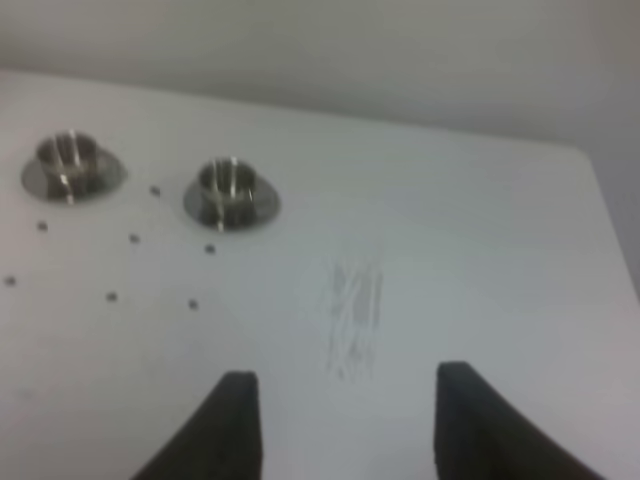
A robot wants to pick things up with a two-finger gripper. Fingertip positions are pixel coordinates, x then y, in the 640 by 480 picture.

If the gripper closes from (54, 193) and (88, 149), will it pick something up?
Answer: Yes

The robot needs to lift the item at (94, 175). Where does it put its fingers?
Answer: [[35, 179], [121, 155]]

